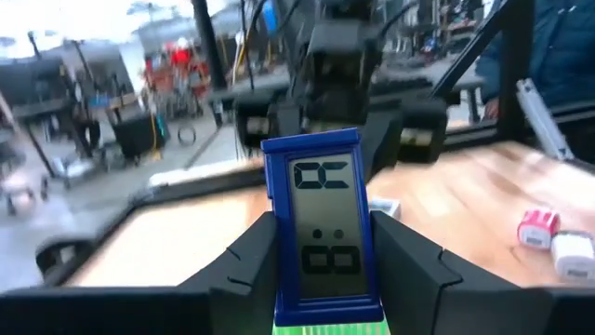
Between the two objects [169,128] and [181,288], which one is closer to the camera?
[181,288]

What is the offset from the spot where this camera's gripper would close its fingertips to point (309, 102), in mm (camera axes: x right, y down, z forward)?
(-2, -79, 159)

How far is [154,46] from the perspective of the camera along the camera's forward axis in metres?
4.301

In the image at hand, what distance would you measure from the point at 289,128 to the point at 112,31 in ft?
16.341

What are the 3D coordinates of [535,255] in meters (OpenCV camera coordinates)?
(0.229, 0.083, 0.291)

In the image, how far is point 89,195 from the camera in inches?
127.09

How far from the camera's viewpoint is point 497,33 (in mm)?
483

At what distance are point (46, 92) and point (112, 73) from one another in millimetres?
1018

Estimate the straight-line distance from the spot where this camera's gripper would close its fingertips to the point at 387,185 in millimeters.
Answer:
388

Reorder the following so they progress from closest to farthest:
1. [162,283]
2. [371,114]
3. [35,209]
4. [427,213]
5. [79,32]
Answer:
[371,114], [162,283], [427,213], [35,209], [79,32]

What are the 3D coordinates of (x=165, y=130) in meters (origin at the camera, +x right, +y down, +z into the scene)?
(-1.935, -0.570, 4.326)

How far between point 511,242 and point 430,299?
319 millimetres

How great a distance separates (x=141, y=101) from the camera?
14.404 ft

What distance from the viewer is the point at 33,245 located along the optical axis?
2445 mm

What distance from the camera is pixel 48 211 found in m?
3.042

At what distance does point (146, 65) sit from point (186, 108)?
79.7cm

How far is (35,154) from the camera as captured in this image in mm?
3582

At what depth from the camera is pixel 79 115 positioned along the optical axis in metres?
3.597

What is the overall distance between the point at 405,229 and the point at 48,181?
4763 mm

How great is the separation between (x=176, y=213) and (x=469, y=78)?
742mm

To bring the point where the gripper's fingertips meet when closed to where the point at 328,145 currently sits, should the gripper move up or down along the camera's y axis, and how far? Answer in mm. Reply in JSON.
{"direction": "up", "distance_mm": 27}

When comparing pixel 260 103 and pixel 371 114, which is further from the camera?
pixel 260 103

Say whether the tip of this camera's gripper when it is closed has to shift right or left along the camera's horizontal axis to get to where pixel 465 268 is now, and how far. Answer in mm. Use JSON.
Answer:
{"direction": "right", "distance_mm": 26}

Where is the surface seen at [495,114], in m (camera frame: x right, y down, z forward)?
(0.398, -0.113, 0.607)

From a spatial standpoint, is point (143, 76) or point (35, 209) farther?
point (143, 76)

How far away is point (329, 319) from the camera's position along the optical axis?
8.7cm

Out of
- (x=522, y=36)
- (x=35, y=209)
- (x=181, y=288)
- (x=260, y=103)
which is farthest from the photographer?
(x=35, y=209)
